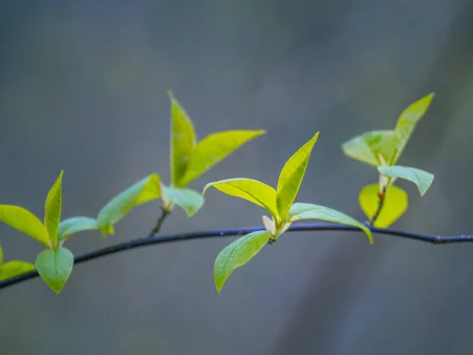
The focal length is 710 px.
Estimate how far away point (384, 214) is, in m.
0.256
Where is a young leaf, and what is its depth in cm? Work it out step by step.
Location: (179, 141)
Edge pixels: (173, 94), (178, 186)
Apparent span = √((178 - 173)² + (186 - 94)²) = 92 px
Physical span ≈ 3.3 cm
Depth = focal length × physical span / apparent span = 710 × 3.3 / 92 = 25.5 cm
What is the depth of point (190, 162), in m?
0.254
